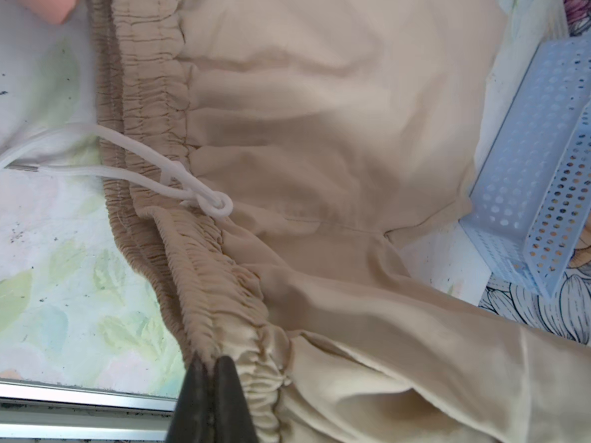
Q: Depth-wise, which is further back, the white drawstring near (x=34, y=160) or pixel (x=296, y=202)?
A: Pixel (x=296, y=202) is further.
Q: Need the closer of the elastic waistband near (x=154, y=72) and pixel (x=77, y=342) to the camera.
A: the elastic waistband near (x=154, y=72)
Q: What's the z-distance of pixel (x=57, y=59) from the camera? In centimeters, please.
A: Maybe 15.6 cm.
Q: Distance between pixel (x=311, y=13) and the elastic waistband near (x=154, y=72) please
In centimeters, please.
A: That's roughly 14.3 cm.
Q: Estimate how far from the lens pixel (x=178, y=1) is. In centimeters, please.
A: About 18.0 cm from the camera.
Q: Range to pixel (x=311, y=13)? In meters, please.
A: Estimated at 0.259 m.
